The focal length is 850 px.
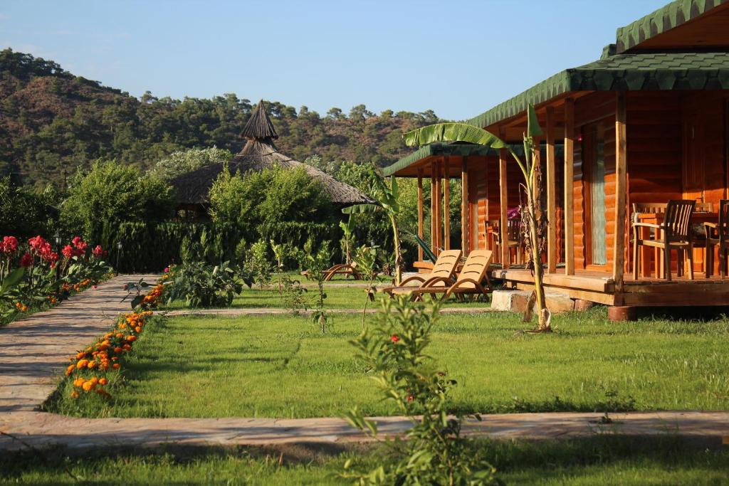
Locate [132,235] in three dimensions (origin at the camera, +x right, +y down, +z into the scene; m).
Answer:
(-7.46, -0.23, 27.38)

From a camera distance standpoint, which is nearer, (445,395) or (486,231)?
(445,395)

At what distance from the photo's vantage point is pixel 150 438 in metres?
4.49

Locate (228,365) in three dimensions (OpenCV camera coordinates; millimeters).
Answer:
(-1172, 1058, 7352)

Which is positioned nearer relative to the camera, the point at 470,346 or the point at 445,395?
the point at 445,395

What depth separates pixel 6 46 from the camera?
7281 centimetres

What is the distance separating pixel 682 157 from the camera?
12805mm

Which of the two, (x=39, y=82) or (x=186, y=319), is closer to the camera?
(x=186, y=319)

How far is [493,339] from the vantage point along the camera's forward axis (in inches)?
353

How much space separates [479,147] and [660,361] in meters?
12.0

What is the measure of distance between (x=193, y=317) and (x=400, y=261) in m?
6.39

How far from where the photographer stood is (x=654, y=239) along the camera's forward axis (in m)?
11.8

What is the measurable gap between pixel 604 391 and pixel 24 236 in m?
22.2

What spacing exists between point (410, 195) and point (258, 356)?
3379cm

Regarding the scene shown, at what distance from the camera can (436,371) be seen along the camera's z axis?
3.47 meters

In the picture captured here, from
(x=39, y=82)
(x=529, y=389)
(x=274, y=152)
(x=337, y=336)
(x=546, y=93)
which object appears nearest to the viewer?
(x=529, y=389)

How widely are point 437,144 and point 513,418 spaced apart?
1408cm

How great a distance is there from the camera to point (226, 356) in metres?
7.91

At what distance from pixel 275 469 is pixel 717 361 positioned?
171 inches

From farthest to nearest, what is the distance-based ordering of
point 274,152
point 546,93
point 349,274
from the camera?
point 274,152 > point 349,274 > point 546,93

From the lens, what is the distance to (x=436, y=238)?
2258cm

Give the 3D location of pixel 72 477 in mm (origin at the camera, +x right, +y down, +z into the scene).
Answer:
(-1396, 1119, 4062)

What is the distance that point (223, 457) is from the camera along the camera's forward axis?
4379 millimetres
